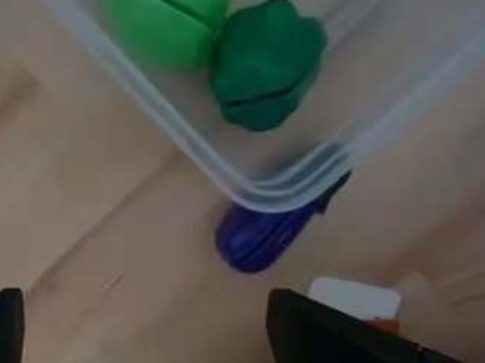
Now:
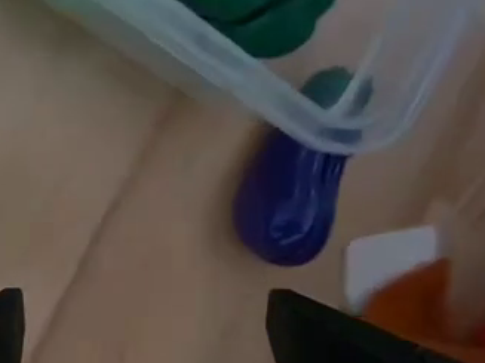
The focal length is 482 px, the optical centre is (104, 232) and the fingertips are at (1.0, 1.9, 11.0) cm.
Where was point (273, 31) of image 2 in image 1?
[248, 116]
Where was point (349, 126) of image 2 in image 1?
[258, 193]
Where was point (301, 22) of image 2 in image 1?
[267, 116]
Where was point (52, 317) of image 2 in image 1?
[75, 245]
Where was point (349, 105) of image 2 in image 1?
[276, 182]
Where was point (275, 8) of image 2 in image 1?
[250, 103]
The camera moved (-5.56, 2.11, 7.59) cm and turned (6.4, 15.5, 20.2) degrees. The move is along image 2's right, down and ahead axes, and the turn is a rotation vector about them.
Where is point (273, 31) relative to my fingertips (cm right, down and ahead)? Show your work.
Same point in image 1: (248, 116)
Lens distortion: small
Corrected for the turn = (248, 116) rotated by (-6.4, -15.5, -20.2) degrees = (78, 156)
Disparity in x = 78 − 273 = -195 px
Pixels from centre = 78 − 104 = -26 px
Depth = (focal length × move right − pixels from centre × move ahead) ÷ disparity = (482 × (-5.56) − (-26) × 7.59) ÷ (-195) = (-2679.92 − (-197.34)) ÷ (-195) = -2482.58 ÷ (-195) = 12.7 cm
Right of the camera = (x − centre x) × depth ÷ focal length = (273 − 104) × 12.7 ÷ 482 = 4.5 cm
Down from the camera = (y − centre y) × depth ÷ focal length = (31 − 232) × 12.7 ÷ 482 = -5.3 cm
From the fingertips = (right, down, depth) − fingertips = (4.5, -5.3, 12.7) − (1.0, 1.9, 11.0) = (3.5, -7.2, 1.7) cm
Would closing now pinch that exact spot? no
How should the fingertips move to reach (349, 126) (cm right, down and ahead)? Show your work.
Same point in image 1: (258, 193)
Lens distortion: small
Corrected for the turn = (258, 193) rotated by (-6.4, -15.5, -20.2) degrees = (112, 221)
Disparity in x = 112 − 349 = -237 px
Pixels from centre = 112 − 104 = 8 px
Depth = (focal length × move right − pixels from centre × move ahead) ÷ disparity = (482 × (-5.56) − 8 × 7.59) ÷ (-237) = (-2679.92 − 60.72) ÷ (-237) = -2740.64 ÷ (-237) = 11.6 cm
Right of the camera = (x − centre x) × depth ÷ focal length = (349 − 104) × 11.6 ÷ 482 = 5.9 cm
Down from the camera = (y − centre y) × depth ÷ focal length = (126 − 232) × 11.6 ÷ 482 = -2.6 cm
From the fingertips = (right, down, depth) − fingertips = (5.9, -2.6, 11.6) − (1.0, 1.9, 11.0) = (4.9, -4.5, 0.6) cm
Would closing now pinch that exact spot? no
